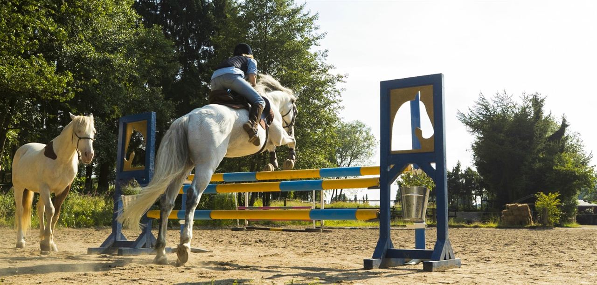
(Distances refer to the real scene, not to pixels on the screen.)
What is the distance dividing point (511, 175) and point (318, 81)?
14.5m

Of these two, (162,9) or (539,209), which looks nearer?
(539,209)

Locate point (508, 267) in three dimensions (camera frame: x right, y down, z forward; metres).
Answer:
(2.34, 1.40, 5.44)

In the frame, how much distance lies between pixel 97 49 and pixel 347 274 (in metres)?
18.8

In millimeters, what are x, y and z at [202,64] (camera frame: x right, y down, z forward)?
(-5320, -4341, 26922)

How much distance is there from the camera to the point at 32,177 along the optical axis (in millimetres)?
6926

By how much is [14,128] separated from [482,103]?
27264 mm

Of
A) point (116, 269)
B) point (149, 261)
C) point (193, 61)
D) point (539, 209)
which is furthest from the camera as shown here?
point (193, 61)

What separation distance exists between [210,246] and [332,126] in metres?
17.0

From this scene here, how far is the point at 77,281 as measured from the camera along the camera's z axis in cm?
410

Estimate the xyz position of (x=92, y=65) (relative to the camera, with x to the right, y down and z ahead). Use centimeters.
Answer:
(-826, -310, 1955)

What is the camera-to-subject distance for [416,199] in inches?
212

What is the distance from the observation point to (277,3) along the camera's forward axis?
24672 millimetres

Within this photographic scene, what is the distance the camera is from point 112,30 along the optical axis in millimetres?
20641

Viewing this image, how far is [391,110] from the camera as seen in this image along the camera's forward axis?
18.4 ft

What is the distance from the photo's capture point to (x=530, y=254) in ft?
23.6

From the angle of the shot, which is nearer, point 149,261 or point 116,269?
point 116,269

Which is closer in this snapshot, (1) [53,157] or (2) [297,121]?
(1) [53,157]

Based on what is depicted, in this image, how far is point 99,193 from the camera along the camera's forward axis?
21156mm

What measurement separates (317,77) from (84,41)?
36.1 feet

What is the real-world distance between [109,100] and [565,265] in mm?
18481

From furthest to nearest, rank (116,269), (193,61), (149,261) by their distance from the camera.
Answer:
(193,61) → (149,261) → (116,269)

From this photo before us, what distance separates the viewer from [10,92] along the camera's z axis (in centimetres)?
1638
